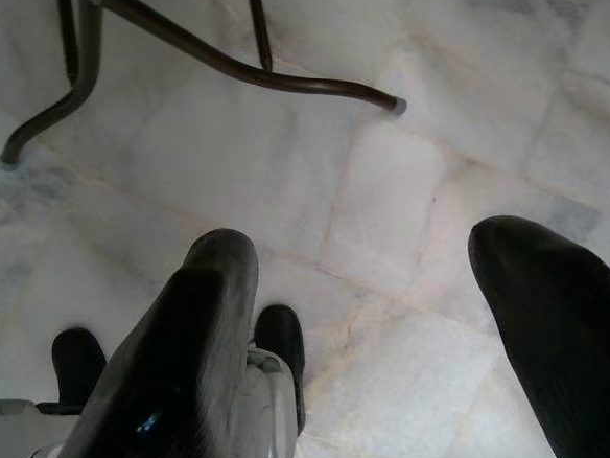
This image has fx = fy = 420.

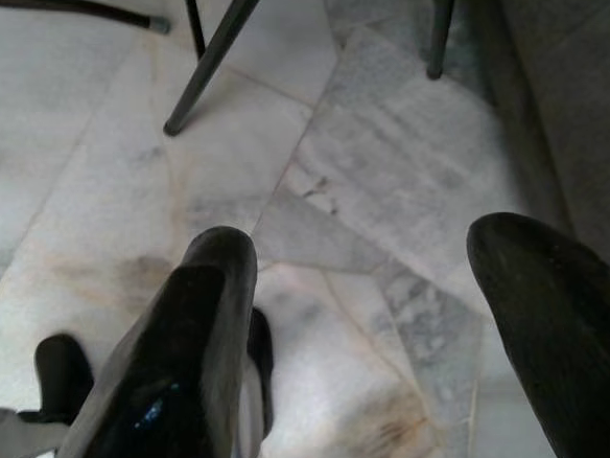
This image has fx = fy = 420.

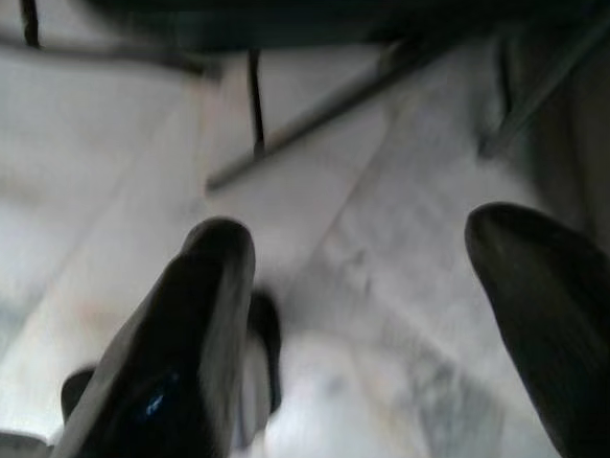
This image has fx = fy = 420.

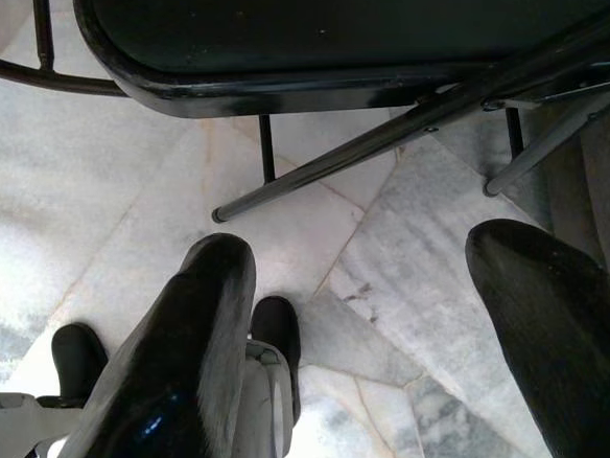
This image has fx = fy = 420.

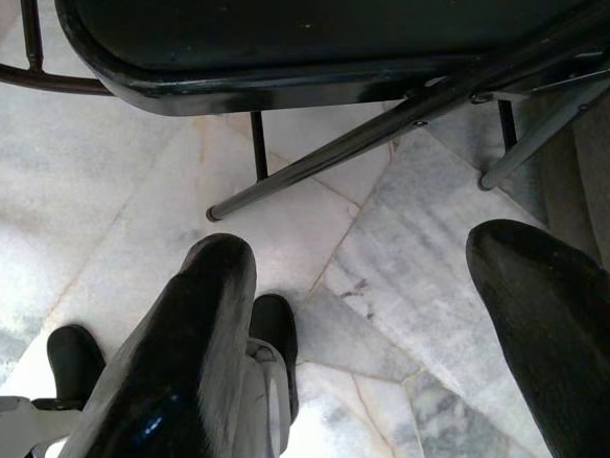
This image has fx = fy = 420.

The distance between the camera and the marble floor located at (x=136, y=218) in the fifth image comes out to 637mm.
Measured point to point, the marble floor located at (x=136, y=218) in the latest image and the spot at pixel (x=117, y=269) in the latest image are 82mm apart.
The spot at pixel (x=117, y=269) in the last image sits 632mm from the camera.
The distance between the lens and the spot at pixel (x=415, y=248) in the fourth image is 634mm.
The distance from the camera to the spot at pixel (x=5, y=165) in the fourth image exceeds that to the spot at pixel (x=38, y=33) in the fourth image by 133mm.
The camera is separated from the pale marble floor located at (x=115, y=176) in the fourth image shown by 646mm.
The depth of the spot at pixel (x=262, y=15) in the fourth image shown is 236mm.
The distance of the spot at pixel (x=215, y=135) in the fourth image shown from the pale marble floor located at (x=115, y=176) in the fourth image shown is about 164mm.
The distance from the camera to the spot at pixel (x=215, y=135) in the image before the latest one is 648mm.
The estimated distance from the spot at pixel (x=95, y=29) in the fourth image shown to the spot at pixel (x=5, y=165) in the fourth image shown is 530mm.
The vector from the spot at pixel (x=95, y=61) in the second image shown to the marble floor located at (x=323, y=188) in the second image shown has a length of 407mm.
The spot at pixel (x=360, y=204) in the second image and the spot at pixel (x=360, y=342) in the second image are 205mm apart.
